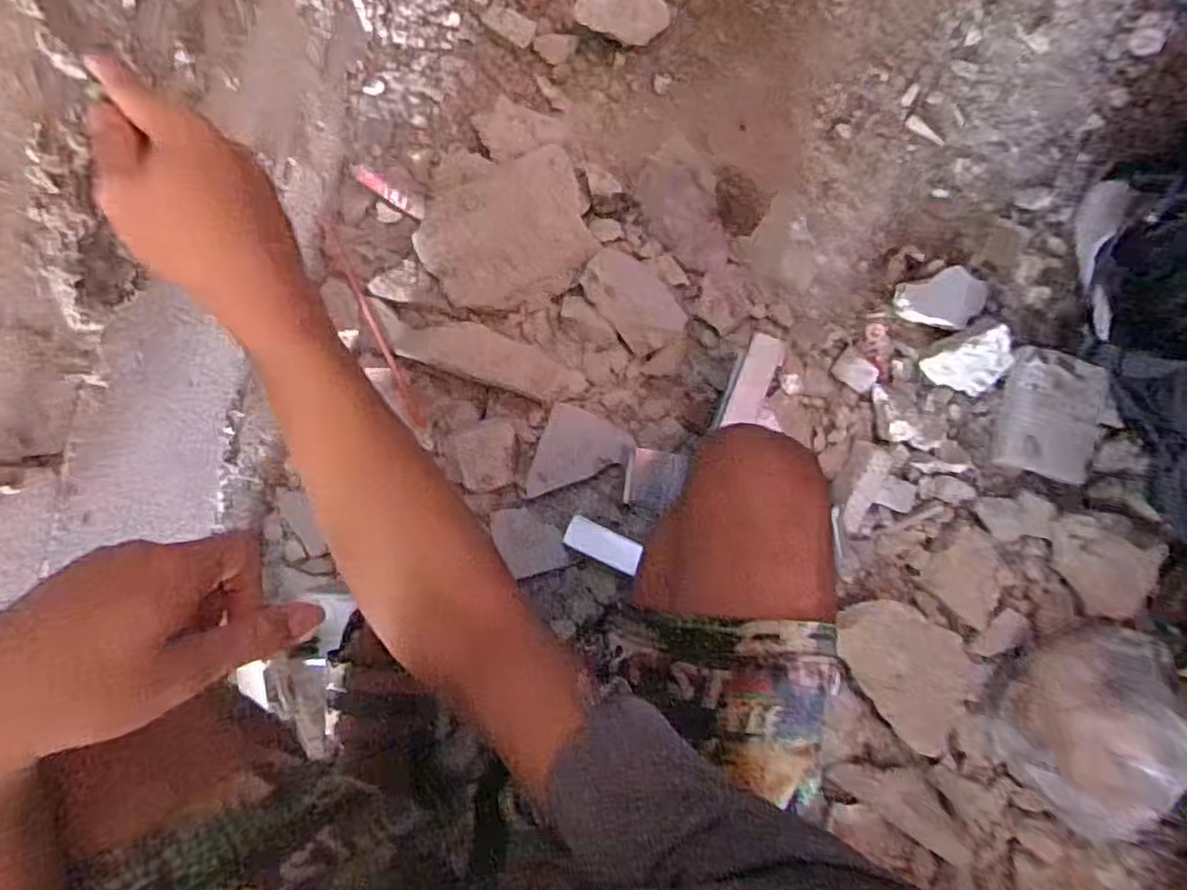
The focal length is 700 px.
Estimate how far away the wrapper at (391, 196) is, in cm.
82.7
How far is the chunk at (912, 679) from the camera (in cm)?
76.1
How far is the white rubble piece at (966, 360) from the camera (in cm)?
81.9
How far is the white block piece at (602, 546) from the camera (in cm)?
72.3
